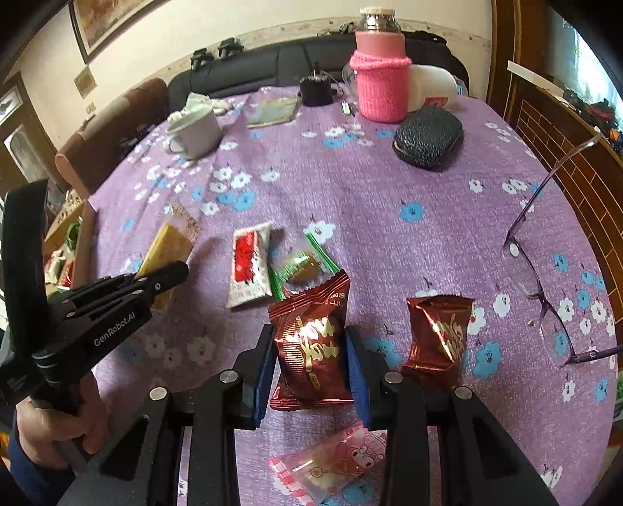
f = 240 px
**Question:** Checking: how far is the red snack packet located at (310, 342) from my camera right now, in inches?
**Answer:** 4.0in

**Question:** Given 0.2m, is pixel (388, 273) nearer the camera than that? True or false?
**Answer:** True

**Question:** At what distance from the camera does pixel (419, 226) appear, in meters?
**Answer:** 0.187m

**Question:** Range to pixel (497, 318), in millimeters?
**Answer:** 134mm

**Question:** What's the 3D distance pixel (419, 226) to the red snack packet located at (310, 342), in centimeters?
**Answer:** 14.5cm

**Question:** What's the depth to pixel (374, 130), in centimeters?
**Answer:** 28.7cm

